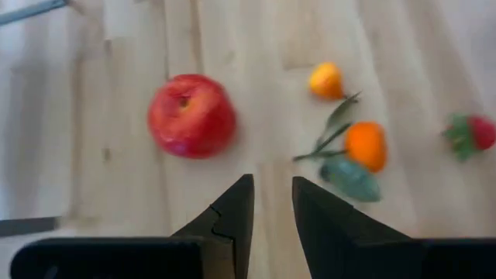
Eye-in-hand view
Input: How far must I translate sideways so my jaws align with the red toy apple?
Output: Roughly 0.058 metres left.
